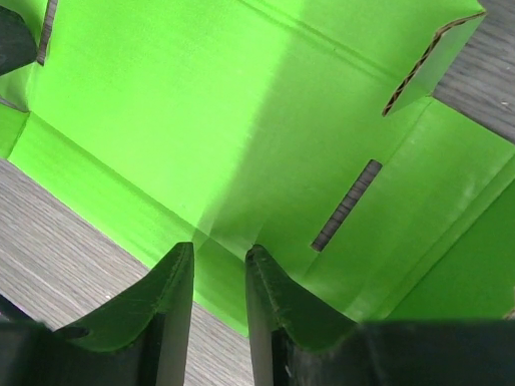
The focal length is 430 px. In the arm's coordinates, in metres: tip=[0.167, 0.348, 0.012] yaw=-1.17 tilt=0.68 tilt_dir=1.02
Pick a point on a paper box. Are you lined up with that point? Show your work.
Paper box: at (227, 87)
Spot straight below the gripper: (223, 248)
Error right in the image ≈ 0.003 m
Error up in the image ≈ 0.055 m
Image right, in the arm's axes = (cos(yaw), sin(yaw)) = (cos(-1.17), sin(-1.17)) = (0.390, -0.921)
Image up, in the arm's axes = (-sin(yaw), cos(yaw)) = (0.921, 0.390)
Move = error right × image right + error up × image up = 0.003 × (0.390, -0.921) + 0.055 × (0.921, 0.390) = (0.052, 0.019) m
Target = tip + move = (0.167, 0.348) + (0.052, 0.019) = (0.219, 0.367) m
Length of the move = √(0.052² + 0.019²) = 0.055 m
Lined up (within 0.02 m)? 0.055 ≥ 0.02, so no
